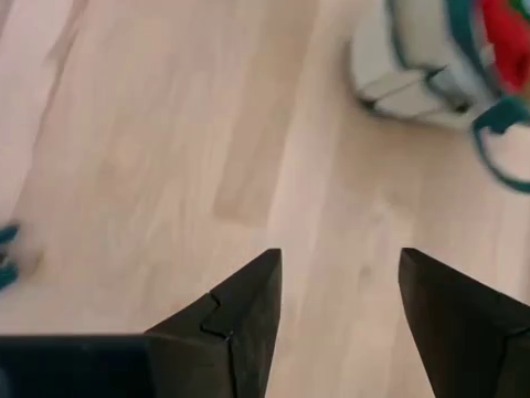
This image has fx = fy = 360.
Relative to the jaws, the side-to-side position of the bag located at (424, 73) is 73 mm right.
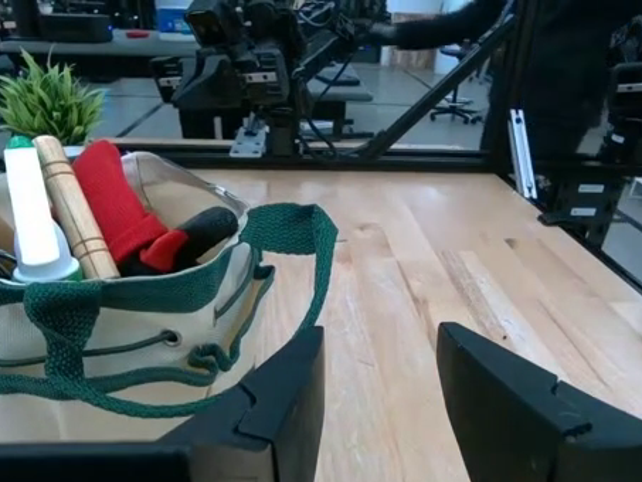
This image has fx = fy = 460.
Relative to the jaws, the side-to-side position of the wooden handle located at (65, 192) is 152 mm left.
